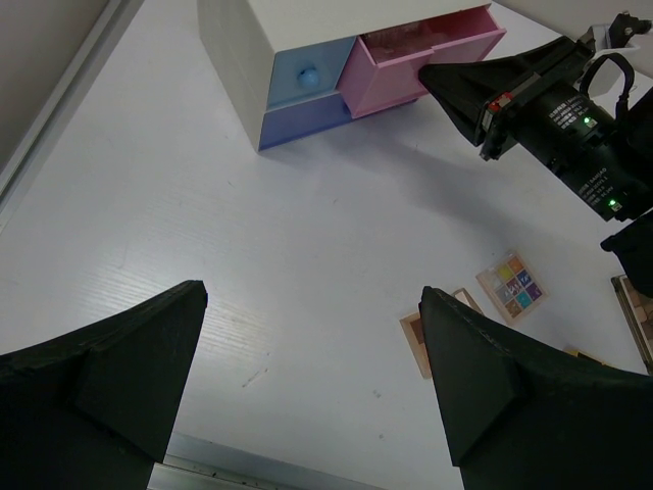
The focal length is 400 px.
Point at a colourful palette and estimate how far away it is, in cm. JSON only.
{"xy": [515, 287], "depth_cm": 48.0}
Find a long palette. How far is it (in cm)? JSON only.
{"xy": [639, 312], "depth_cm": 51.1}
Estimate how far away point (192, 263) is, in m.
0.40
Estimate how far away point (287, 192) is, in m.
0.44
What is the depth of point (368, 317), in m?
0.43
